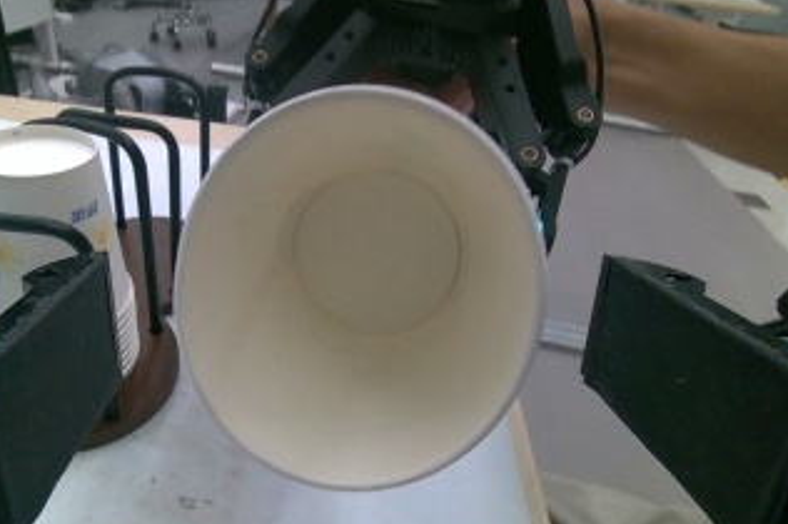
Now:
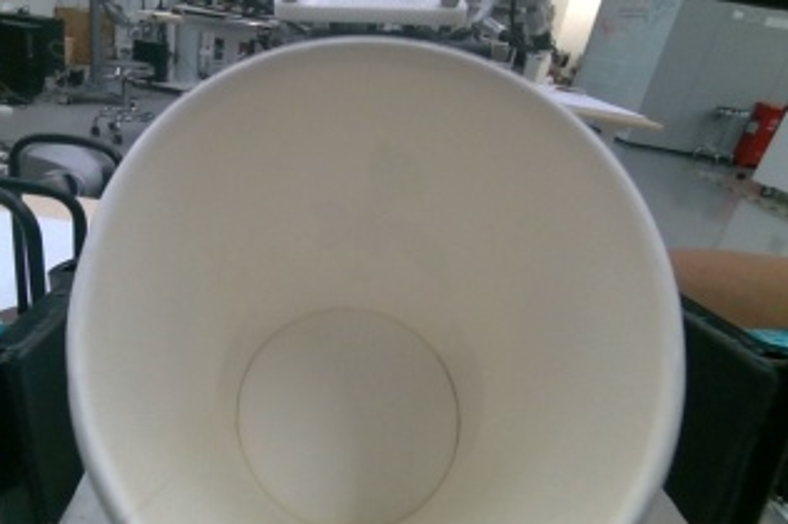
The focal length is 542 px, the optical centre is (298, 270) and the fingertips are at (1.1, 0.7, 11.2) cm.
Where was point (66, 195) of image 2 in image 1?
[157, 127]
